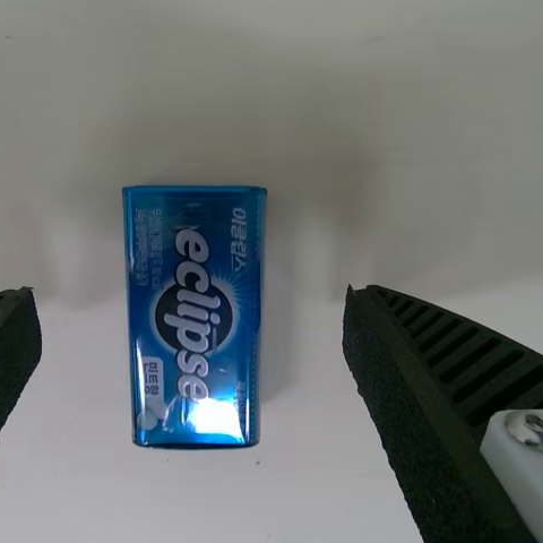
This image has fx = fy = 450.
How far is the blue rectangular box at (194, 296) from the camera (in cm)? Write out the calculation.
True span ≈ 7.2 cm
Edges: (194, 187), (194, 446)
Span in pixels = 446 - 187 = 259 px
Distance from the camera = focal length * true span / span in pixels = 450 * 7.2 / 259 = 12.5 cm
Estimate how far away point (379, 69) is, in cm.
13.0
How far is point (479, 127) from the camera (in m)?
0.13
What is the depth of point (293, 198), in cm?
13.8
